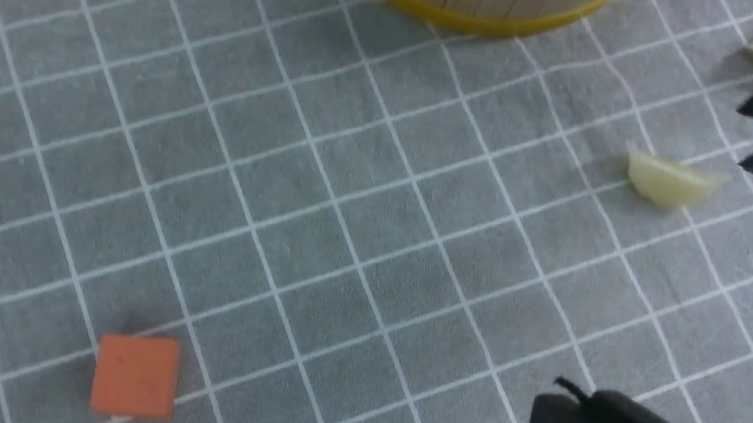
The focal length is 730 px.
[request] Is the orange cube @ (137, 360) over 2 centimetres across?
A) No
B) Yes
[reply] B)
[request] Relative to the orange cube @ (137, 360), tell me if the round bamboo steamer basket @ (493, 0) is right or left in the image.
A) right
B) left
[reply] A)
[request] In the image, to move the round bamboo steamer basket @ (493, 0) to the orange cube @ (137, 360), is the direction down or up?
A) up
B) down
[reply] B)
